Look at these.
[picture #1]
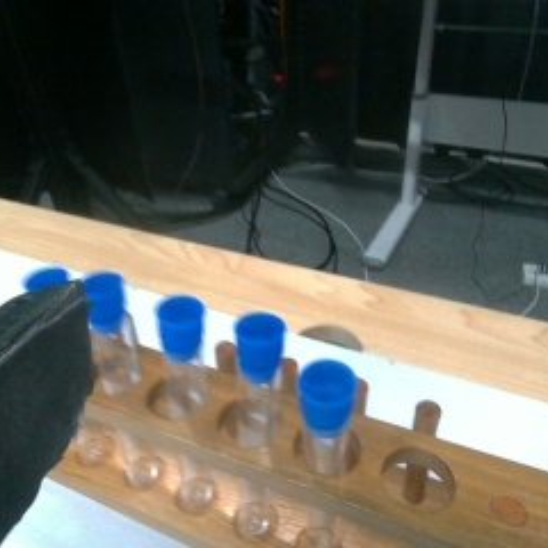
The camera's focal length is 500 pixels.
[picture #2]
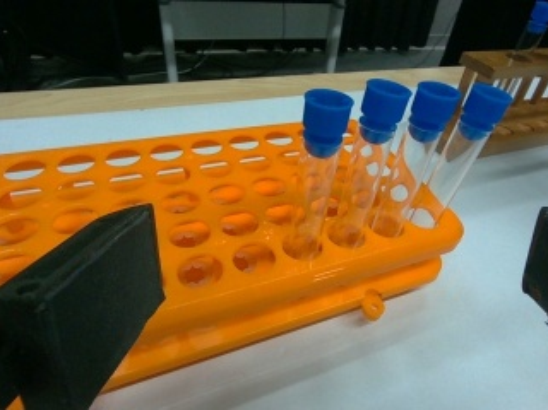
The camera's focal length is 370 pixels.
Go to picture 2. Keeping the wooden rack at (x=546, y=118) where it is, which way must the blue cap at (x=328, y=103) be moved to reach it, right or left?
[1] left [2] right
2
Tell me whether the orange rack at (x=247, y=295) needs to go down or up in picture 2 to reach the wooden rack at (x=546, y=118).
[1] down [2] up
2
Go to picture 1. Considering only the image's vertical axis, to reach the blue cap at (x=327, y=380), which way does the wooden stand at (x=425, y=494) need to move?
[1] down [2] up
2
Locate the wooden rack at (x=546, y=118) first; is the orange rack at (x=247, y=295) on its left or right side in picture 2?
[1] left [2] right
1
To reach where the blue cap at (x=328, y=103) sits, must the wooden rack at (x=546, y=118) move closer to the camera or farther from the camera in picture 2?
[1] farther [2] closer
2
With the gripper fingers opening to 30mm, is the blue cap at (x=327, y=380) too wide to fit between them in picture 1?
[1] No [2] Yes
1
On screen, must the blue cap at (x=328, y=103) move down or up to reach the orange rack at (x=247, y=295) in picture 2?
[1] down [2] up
1
